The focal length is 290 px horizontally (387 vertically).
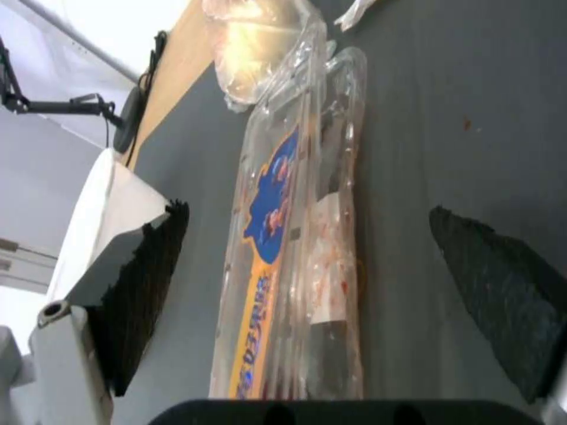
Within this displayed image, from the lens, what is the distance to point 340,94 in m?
0.211

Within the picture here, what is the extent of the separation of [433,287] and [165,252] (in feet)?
0.390

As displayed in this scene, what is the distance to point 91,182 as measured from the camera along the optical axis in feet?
1.331

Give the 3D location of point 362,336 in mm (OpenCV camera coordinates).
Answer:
(42, 50, 155)

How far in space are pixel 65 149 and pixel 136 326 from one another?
1304mm

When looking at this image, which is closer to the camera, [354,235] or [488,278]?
[488,278]

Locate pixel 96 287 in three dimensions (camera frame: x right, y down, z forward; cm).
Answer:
(-4.8, 1.4, 7.2)

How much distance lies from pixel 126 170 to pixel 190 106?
0.497ft

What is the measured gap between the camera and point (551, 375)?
6.9 centimetres

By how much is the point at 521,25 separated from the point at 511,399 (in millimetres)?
127

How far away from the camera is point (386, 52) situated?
192 millimetres

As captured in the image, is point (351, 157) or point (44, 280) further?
point (44, 280)

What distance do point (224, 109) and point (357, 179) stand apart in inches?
8.69

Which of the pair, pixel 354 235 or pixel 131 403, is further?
pixel 131 403

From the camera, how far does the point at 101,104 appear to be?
2.448 feet

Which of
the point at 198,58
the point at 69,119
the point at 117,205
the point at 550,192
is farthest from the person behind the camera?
the point at 69,119

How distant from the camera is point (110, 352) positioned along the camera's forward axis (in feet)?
0.232

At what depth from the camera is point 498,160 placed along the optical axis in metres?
0.130

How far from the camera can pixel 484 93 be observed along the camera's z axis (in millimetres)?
141

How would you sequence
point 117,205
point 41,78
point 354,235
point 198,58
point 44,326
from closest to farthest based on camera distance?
1. point 44,326
2. point 354,235
3. point 117,205
4. point 198,58
5. point 41,78

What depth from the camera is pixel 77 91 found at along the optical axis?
946mm

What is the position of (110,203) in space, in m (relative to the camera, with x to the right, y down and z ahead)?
(-0.180, -0.007, 0.296)

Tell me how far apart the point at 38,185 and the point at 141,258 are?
1.239 m
